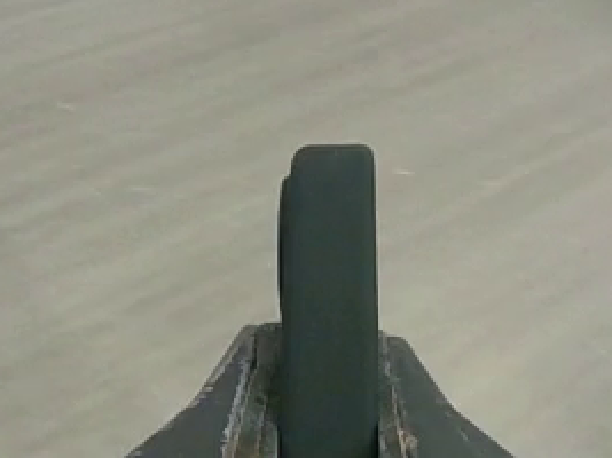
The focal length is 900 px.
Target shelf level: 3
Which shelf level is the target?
The target is shelf level 3.

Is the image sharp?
No, it is fairly soft and low in detail, especially in the background.

How far away from the viewer does pixel column 461, row 88 sit?
542 millimetres.

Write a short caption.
A gripper holds a dark upright object above a pale, faintly streaked surface.

How far is the dark slab near column 331, row 237 from where the picture was taken?
118 millimetres.

Which has the lower depth value, pixel column 574, row 395 or pixel column 115, row 24?
Pixel column 574, row 395.

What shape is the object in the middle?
It is a tall, narrow rectangular shape with rounded top corners.

